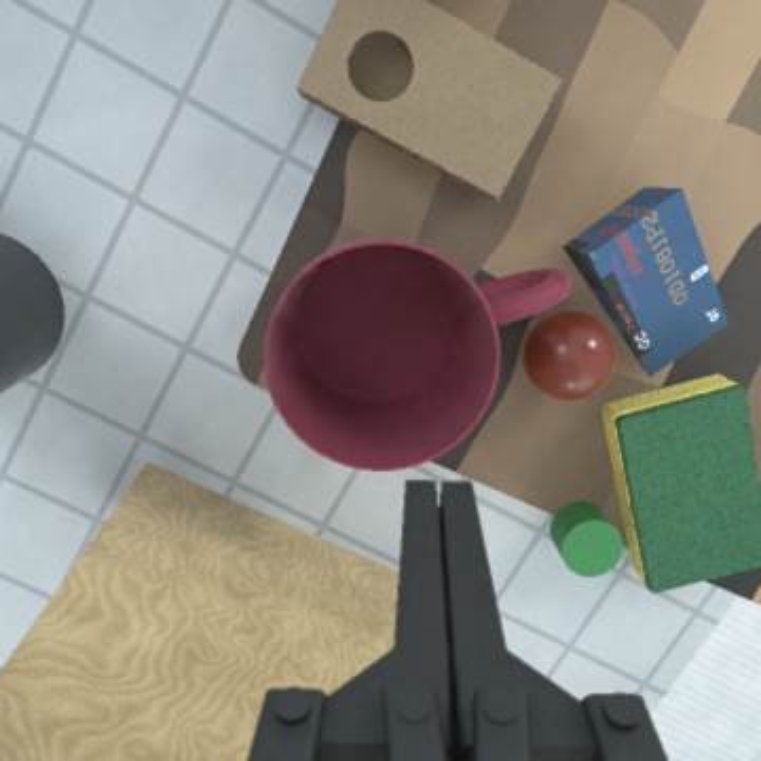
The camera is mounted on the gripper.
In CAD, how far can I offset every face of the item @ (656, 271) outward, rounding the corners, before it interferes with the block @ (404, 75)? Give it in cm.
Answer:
about 4.2cm
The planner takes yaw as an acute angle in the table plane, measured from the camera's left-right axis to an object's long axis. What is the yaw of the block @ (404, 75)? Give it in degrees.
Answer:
about 27°
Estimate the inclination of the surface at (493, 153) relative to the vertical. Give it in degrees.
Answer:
about 90°
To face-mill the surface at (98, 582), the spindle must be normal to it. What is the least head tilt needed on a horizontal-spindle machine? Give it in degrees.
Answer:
about 0°
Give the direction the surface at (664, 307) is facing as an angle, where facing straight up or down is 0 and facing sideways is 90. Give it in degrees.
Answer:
about 28°
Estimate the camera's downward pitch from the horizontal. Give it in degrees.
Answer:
about 75°
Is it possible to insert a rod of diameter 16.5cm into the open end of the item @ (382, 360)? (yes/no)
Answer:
no
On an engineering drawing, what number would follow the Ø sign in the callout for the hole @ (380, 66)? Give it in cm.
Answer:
about 2.5cm
